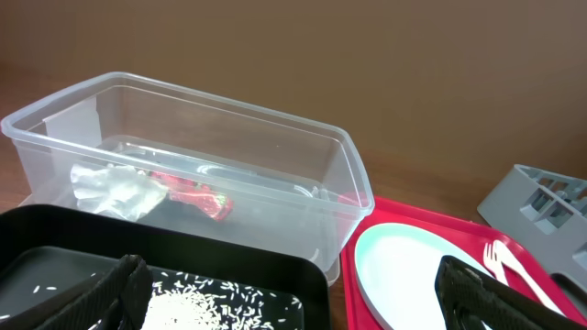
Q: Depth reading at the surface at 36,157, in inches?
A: 9
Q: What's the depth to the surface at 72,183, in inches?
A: 10
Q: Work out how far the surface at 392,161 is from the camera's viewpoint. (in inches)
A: 25
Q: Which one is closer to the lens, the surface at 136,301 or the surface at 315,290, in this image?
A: surface at 136,301
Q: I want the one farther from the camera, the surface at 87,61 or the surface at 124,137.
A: surface at 87,61
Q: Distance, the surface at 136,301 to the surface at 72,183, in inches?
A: 9
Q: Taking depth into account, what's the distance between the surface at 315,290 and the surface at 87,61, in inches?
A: 23
